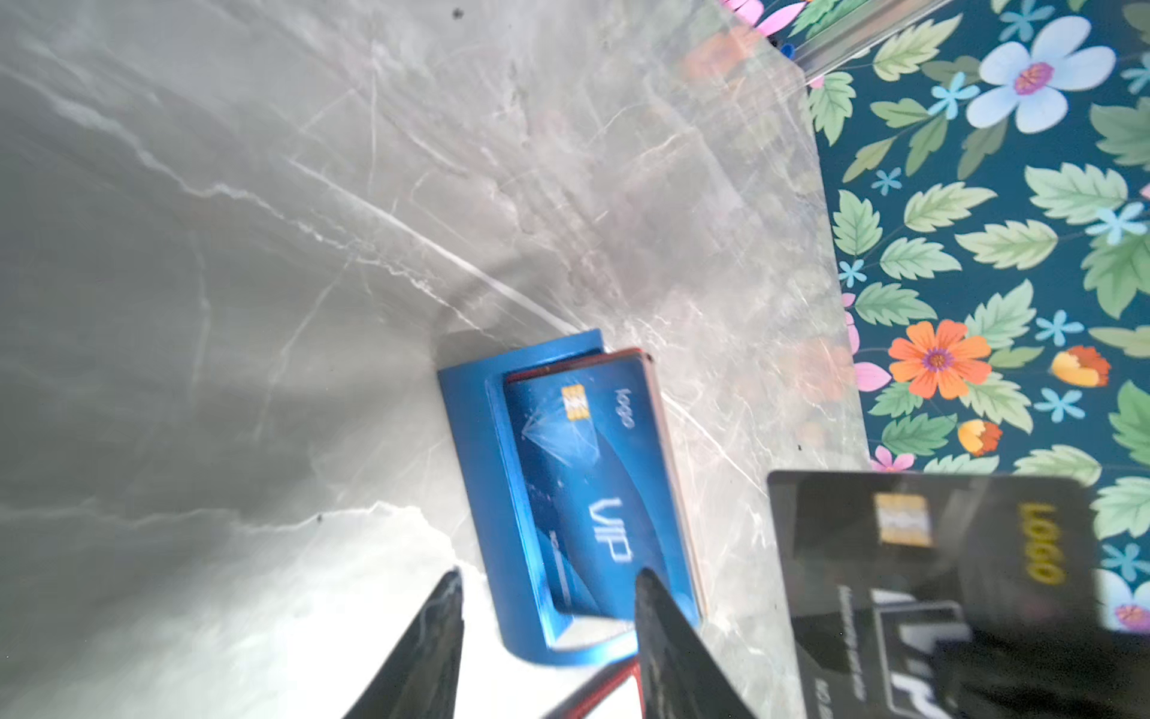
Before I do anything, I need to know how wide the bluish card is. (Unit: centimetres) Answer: 5
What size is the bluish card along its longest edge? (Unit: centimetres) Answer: 8
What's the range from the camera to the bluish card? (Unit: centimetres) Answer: 13
